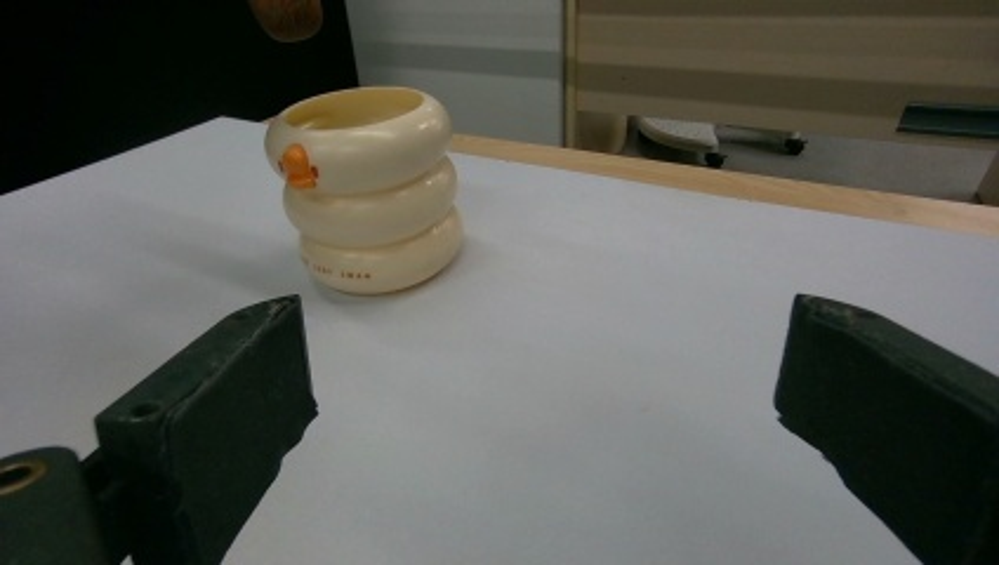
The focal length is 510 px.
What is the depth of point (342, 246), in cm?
28.3
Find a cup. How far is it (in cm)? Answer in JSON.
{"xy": [366, 191], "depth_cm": 26.4}
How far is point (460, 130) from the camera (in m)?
1.719
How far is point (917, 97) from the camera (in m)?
1.104
